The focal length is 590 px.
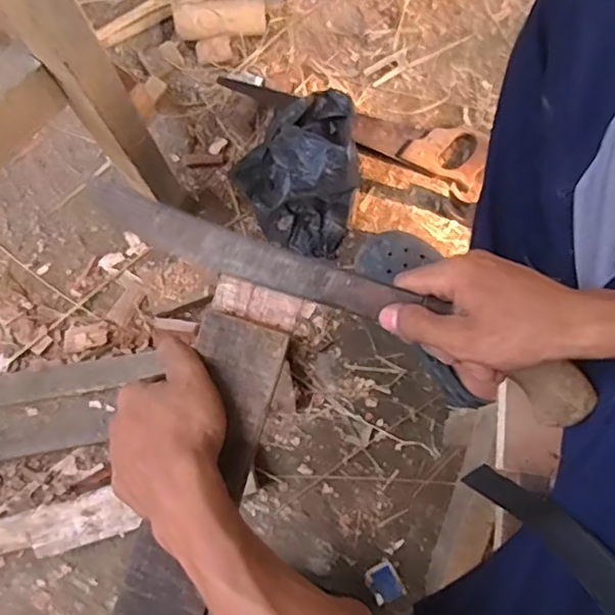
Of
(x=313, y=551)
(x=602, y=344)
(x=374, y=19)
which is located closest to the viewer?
(x=602, y=344)

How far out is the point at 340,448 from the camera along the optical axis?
769 millimetres

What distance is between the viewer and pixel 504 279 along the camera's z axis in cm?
35.8

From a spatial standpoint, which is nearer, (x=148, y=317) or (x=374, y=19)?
(x=148, y=317)

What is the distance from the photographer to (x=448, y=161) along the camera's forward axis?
88.2 cm

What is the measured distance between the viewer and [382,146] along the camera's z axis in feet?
2.832

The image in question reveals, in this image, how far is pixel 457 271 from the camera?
0.369 m

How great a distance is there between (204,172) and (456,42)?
1.439ft

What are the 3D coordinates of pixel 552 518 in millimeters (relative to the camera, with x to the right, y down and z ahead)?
(156, 135, 376)

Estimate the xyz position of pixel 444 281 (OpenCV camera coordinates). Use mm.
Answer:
(87, -16, 372)

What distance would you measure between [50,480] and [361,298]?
544 millimetres

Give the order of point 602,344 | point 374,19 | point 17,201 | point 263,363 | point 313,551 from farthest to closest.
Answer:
point 374,19 → point 17,201 → point 313,551 → point 263,363 → point 602,344

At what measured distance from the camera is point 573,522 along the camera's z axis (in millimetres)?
367

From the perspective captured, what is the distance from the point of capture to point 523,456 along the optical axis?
0.523 metres

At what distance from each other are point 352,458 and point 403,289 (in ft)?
1.409

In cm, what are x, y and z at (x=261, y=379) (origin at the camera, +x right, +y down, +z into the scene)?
(-3.2, 4.9, 40.1)

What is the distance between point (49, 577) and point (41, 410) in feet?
0.660

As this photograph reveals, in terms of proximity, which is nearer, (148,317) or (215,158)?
(148,317)

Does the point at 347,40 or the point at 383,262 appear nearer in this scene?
the point at 383,262

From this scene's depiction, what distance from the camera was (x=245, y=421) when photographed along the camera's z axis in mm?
400

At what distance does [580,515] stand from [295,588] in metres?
0.191

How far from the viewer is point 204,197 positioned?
84.1 centimetres

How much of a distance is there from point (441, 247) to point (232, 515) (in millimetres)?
614
